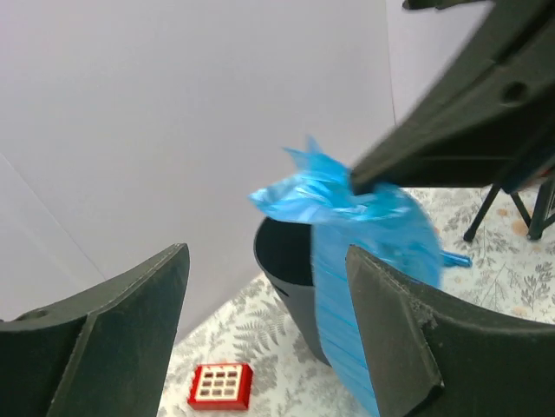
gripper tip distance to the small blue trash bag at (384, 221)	7.3 centimeters
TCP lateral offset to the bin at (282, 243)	1.8 centimeters to the right
